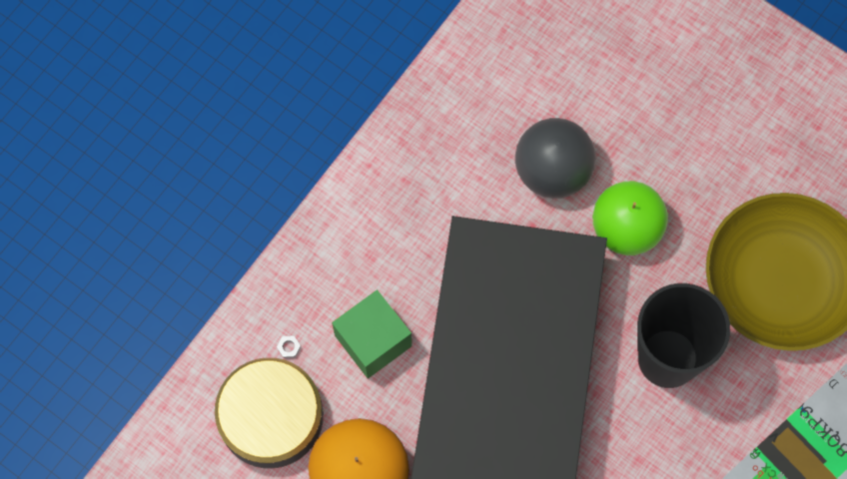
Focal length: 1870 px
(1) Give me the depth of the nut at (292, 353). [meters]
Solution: 1.52 m
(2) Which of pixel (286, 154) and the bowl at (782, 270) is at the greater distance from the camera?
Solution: Pixel (286, 154)
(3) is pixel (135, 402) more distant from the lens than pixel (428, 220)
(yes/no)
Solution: Yes
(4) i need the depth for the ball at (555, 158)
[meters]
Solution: 1.51 m
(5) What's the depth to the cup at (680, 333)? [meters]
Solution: 1.53 m
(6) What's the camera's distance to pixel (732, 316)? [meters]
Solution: 1.52 m
